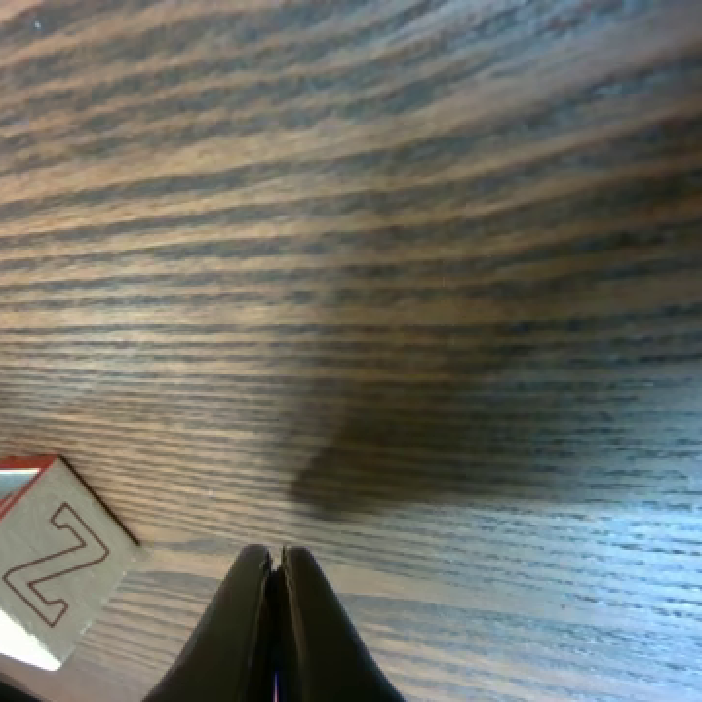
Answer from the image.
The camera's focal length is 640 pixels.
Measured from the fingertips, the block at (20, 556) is 5.6 centimetres away.
